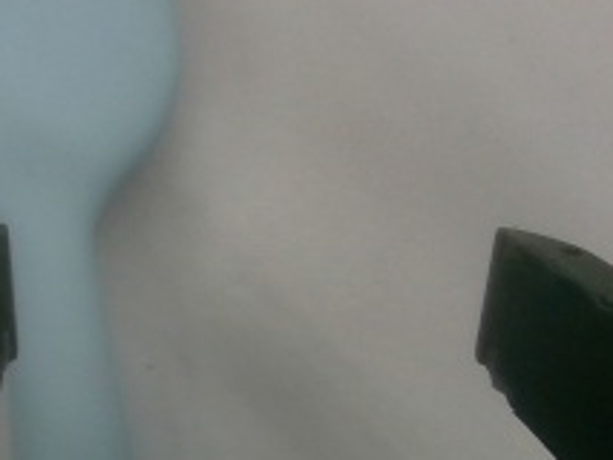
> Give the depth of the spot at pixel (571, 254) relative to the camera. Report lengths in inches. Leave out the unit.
3.6
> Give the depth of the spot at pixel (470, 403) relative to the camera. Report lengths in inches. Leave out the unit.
7.0
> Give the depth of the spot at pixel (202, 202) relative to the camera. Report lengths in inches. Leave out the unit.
6.7
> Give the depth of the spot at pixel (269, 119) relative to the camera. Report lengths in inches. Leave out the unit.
7.1
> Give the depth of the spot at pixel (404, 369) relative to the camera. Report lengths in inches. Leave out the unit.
6.9
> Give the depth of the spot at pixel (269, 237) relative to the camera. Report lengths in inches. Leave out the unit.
6.8
